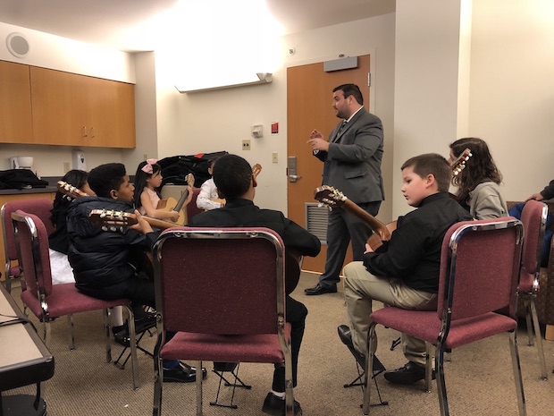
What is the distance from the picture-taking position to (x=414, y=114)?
10.6 ft

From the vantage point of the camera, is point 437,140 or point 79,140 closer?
point 437,140

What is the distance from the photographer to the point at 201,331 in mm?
1282

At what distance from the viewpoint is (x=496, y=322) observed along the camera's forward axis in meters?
1.50

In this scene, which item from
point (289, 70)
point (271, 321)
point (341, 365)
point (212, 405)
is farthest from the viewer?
point (289, 70)

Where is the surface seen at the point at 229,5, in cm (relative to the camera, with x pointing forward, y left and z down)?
(364, 41, -174)

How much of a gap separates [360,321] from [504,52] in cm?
265

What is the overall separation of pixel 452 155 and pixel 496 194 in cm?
36

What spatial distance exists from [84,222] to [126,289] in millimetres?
360

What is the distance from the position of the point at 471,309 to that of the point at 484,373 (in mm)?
976

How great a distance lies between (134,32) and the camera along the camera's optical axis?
4.28 m

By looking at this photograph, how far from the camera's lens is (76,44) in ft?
15.2

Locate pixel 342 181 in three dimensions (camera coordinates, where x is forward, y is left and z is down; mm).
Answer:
(3273, -511, -208)

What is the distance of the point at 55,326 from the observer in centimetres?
288

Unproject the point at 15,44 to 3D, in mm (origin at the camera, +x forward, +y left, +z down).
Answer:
(4133, 2565, -1605)

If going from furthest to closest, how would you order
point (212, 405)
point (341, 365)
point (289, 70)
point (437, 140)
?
point (289, 70)
point (437, 140)
point (341, 365)
point (212, 405)

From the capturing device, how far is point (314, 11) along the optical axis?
3.70m

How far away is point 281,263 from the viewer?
3.95 feet

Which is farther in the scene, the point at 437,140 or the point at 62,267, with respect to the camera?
the point at 437,140

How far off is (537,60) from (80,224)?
10.9 ft

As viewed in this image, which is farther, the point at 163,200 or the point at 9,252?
the point at 163,200

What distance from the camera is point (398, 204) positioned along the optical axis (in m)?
3.39

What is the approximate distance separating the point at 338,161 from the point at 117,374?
83.5 inches
